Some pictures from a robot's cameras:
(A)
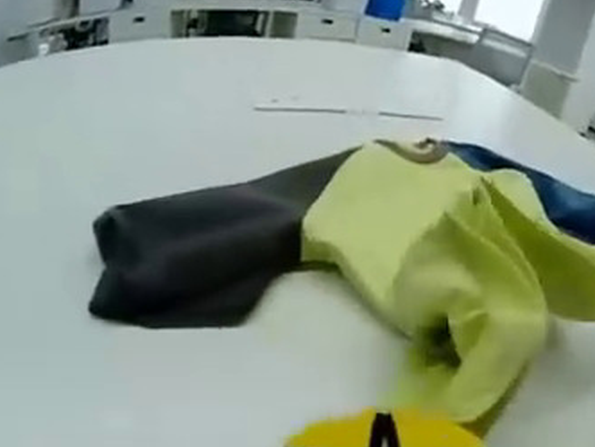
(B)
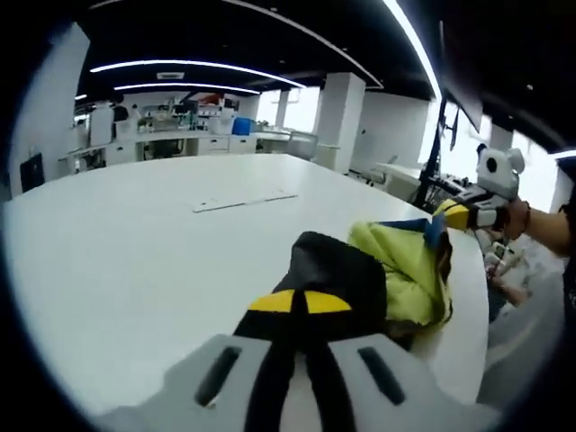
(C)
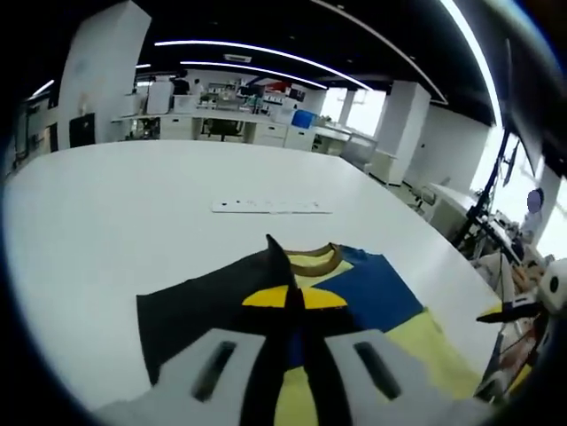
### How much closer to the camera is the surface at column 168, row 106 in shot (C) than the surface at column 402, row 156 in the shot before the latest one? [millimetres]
2420 millimetres

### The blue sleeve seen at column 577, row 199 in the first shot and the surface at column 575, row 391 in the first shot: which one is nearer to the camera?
The surface at column 575, row 391 in the first shot

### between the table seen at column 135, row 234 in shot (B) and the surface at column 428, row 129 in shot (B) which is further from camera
The surface at column 428, row 129 in shot (B)

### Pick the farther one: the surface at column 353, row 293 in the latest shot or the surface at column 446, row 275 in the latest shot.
The surface at column 446, row 275 in the latest shot

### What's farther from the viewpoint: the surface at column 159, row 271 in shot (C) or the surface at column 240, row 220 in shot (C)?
The surface at column 240, row 220 in shot (C)

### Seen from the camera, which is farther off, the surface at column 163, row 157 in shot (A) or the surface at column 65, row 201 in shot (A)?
The surface at column 163, row 157 in shot (A)

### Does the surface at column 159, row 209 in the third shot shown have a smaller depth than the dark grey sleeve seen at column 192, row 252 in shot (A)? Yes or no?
No

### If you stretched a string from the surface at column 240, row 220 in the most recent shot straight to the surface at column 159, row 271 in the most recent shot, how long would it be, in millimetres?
187 millimetres

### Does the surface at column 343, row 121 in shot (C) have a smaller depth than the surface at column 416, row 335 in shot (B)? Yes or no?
No

